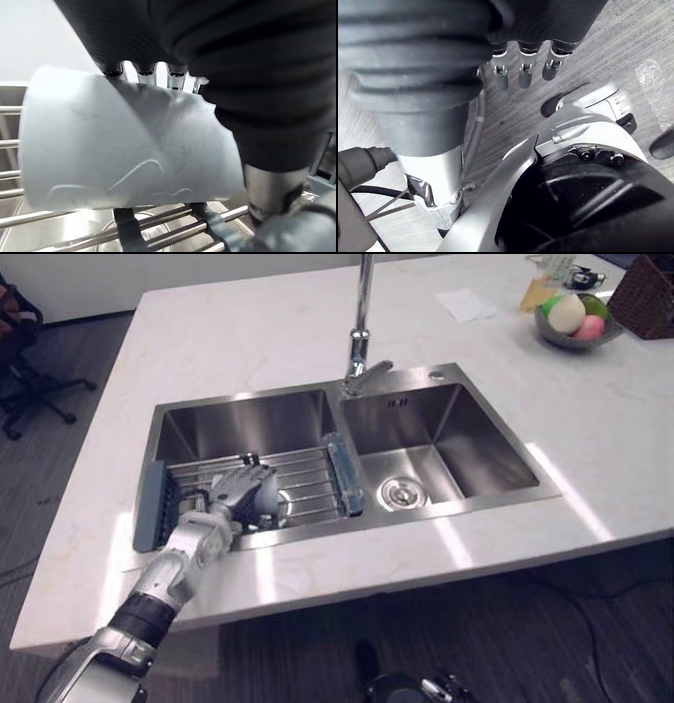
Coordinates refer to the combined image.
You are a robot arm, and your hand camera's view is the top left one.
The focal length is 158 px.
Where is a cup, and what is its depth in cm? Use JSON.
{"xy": [120, 141], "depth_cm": 7.8}
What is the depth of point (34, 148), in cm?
7.0
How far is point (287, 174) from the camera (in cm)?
6.2
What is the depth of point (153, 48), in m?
0.07
